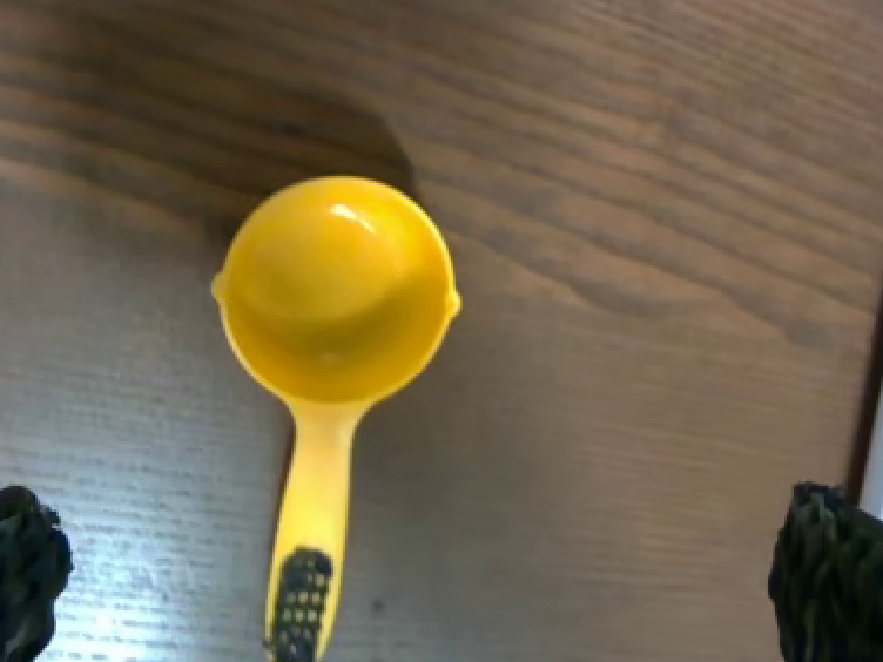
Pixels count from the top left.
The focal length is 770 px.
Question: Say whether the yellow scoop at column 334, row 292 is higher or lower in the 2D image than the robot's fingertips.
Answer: higher

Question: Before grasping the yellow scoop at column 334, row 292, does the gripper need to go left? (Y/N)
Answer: Y

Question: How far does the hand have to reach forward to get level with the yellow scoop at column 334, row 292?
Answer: 13.4 centimetres

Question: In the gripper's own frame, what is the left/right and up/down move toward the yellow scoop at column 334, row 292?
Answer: left: 2.7 centimetres; down: 3.5 centimetres

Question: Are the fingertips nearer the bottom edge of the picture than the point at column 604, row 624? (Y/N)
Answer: N

